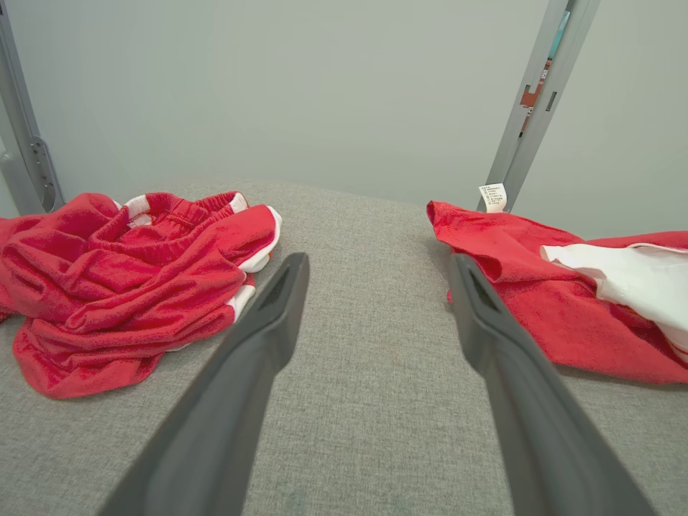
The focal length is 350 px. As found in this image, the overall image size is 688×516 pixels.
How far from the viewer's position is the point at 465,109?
2.075 ft

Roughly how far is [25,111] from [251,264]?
2.673 feet

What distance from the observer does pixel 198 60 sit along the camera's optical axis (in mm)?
644

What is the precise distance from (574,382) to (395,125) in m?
0.561

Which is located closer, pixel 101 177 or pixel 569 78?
pixel 569 78

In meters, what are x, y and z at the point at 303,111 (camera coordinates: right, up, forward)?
(-0.078, 0.283, 0.672)

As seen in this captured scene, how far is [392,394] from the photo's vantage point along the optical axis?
0.207 meters

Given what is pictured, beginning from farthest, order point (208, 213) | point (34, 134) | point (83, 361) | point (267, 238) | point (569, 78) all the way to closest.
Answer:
point (34, 134), point (569, 78), point (208, 213), point (267, 238), point (83, 361)

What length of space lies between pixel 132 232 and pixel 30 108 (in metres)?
0.726

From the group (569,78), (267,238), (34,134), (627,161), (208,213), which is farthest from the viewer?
(34,134)

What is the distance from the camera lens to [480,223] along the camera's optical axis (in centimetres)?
31.2

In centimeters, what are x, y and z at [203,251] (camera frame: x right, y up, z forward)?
(-9.0, 0.5, 23.0)

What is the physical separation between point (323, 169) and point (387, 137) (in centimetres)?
14.7

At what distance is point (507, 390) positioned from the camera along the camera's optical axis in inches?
2.57

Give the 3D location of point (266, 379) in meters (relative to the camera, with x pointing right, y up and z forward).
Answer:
(-0.016, -0.026, 0.076)

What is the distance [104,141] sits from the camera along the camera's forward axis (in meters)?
0.756

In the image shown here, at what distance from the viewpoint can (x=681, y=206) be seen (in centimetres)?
67.2

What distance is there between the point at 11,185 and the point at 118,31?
0.361 meters

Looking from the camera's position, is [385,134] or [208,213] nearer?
[208,213]

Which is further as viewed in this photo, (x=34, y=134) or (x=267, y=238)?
(x=34, y=134)

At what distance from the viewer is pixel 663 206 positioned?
2.222 feet

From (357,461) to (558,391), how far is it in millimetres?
143

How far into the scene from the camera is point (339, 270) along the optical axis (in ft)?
0.964
